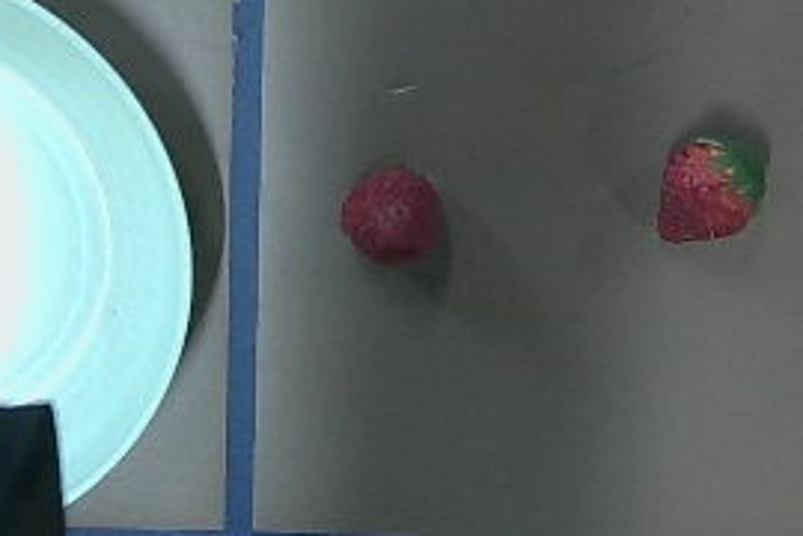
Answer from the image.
Would the test x > width / 2 evaluate to true for the red strawberry at pixel (712, 180)?
yes

To drag the red strawberry at pixel (712, 180) away from the centre of the photo, which way should it be pulled, right or left?
right

